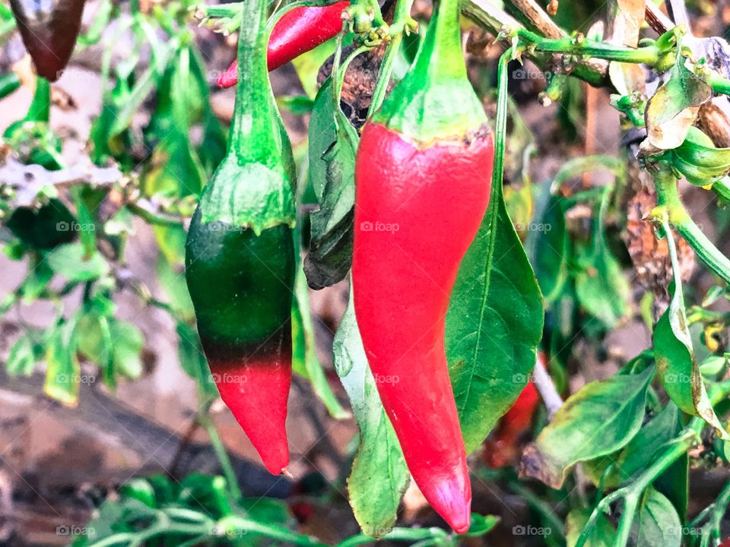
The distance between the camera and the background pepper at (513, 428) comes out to 36cm.
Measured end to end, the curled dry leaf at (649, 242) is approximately 4cm.
